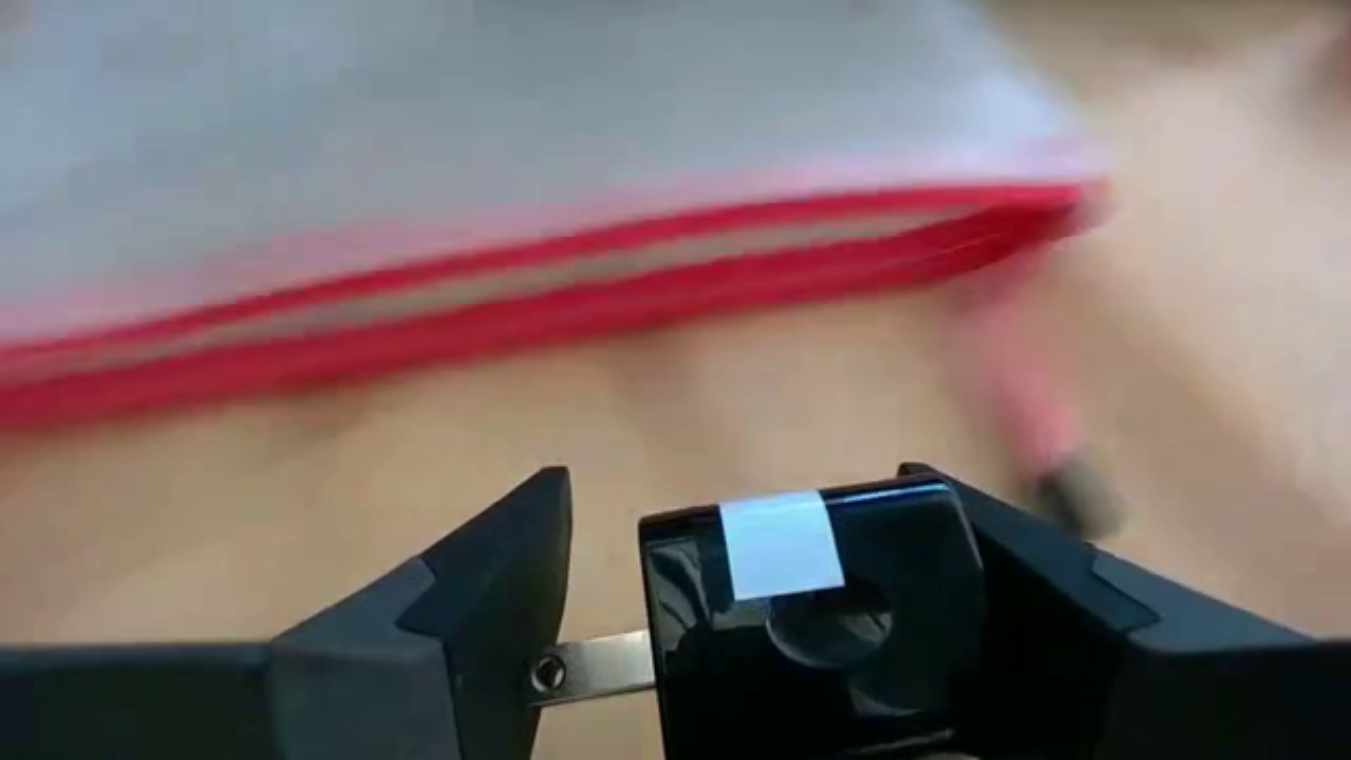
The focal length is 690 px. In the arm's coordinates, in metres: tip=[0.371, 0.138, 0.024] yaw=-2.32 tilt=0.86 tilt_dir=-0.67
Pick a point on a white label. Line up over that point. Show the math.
White label: pixel (782, 547)
Going straight down, the gripper lands at: (741, 561)
Gap right in the image ≈ 0.004 m
Gap up in the image ≈ -0.016 m (as if seen from straight overhead; perspective puts the point's pixel above the landing spot)
Image right, in the arm's axes = (cos(yaw), sin(yaw)) = (cos(-2.32), sin(-2.32)) = (-0.681, -0.732)
Image up, in the arm's axes = (-sin(yaw), cos(yaw)) = (0.732, -0.681)
Move = gap right * image right + gap up * image up = 0.004 * (-0.681, -0.732) + (-0.016) * (0.732, -0.681) = (-0.014, 0.008) m
New position = tip + move = (0.371, 0.138) + (-0.014, 0.008) = (0.357, 0.146) m
Distance to move = sqrt((-0.014)^2 + 0.008^2) = 0.016 m
Already lined up (within 0.02 m)? 0.016 < 0.02, so yes
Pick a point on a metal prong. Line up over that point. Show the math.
Metal prong: pixel (598, 666)
Going straight down, the gripper lands at: (741, 561)
Gap right in the image ≈ -0.017 m
Gap up in the image ≈ -0.027 m
Image right, in the arm's axes = (cos(yaw), sin(yaw)) = (cos(-2.32), sin(-2.32)) = (-0.681, -0.732)
Image up, in the arm's axes = (-sin(yaw), cos(yaw)) = (0.732, -0.681)
Move = gap right * image right + gap up * image up = -0.017 * (-0.681, -0.732) + (-0.027) * (0.732, -0.681) = (-0.008, 0.031) m
New position = tip + move = (0.371, 0.138) + (-0.008, 0.031) = (0.363, 0.169) m
Distance to move = sqrt((-0.008)^2 + 0.031^2) = 0.032 m
Already lined up (within 0.02 m)? 0.032 >= 0.02, so no
